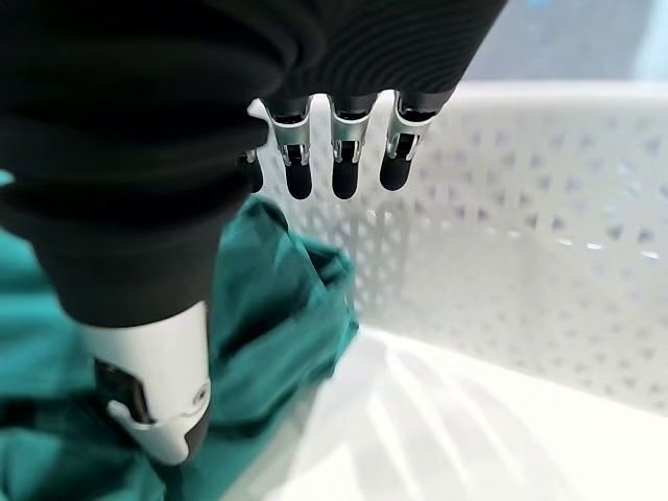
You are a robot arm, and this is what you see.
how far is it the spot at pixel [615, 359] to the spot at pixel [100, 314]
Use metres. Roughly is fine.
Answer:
Around 0.23 m.
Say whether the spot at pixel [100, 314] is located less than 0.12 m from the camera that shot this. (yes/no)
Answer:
Yes.
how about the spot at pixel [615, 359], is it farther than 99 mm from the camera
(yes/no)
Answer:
Yes.
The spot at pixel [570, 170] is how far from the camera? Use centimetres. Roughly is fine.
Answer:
Around 15 cm.
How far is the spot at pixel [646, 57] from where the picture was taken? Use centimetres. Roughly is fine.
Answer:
Around 28 cm.
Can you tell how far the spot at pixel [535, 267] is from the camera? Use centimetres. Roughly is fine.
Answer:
Around 18 cm.
